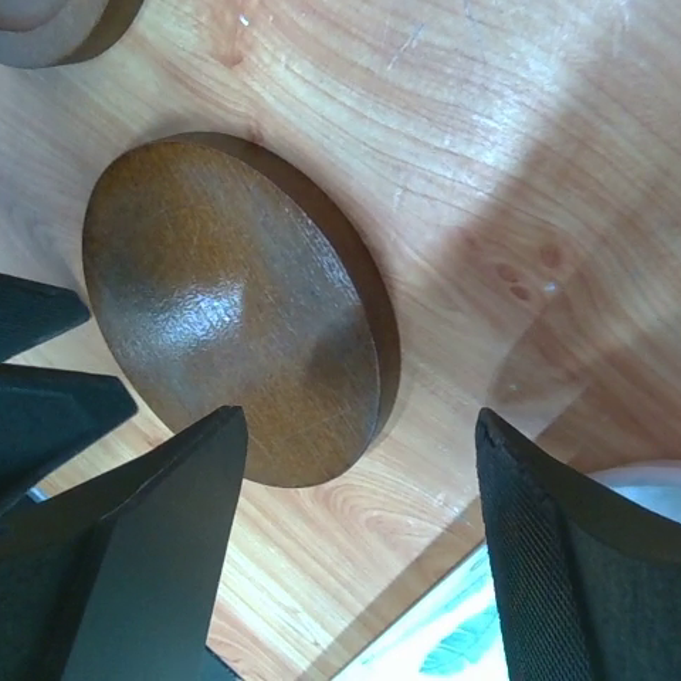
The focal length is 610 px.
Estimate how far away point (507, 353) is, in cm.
14.5
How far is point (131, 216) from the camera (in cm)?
17.1
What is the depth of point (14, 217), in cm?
22.1
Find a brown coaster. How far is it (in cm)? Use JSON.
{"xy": [244, 311], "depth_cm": 16.5}
